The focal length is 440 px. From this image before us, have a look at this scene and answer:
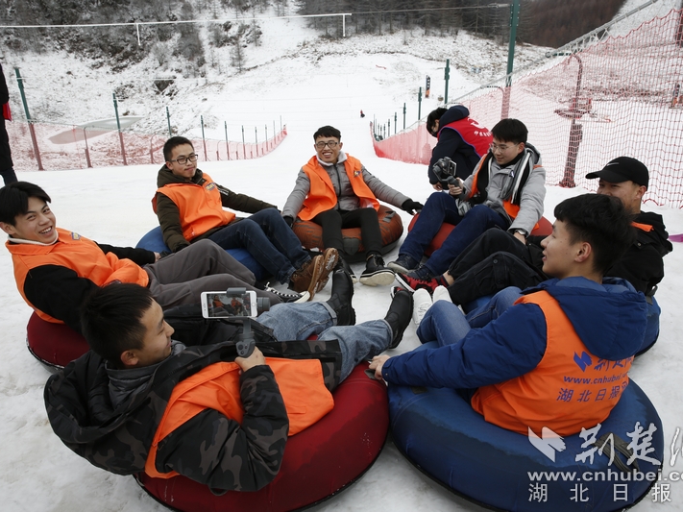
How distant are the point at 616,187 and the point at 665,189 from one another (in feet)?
12.9

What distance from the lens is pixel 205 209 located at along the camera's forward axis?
11.2 feet

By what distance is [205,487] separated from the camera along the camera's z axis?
141 centimetres

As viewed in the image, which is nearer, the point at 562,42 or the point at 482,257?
the point at 482,257

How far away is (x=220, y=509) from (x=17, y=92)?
41388mm

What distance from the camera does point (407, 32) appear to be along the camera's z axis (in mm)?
45956

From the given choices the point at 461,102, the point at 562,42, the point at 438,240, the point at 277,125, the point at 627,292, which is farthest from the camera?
the point at 562,42

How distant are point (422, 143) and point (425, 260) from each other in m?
8.32

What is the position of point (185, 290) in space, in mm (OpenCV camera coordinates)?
(-865, 192, 2420)

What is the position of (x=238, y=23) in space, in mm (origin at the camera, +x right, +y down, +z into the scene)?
(-11232, -25366, 47658)

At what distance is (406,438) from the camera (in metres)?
1.63

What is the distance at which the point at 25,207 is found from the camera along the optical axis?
2028 mm

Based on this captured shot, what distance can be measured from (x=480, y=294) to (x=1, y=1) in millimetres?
57291

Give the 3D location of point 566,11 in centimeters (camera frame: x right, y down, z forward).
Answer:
(2286, -2493, 4524)

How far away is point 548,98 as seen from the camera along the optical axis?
25.4 ft

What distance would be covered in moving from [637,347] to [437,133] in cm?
351

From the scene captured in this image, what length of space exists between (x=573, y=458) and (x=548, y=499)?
15 cm

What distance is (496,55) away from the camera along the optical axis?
1651 inches

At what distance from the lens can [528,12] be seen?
153ft

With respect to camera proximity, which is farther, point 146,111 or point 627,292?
point 146,111

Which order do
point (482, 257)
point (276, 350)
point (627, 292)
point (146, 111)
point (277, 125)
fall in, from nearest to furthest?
point (627, 292), point (276, 350), point (482, 257), point (277, 125), point (146, 111)

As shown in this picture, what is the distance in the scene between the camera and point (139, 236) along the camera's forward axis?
4.66 metres

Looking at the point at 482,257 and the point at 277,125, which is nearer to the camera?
the point at 482,257
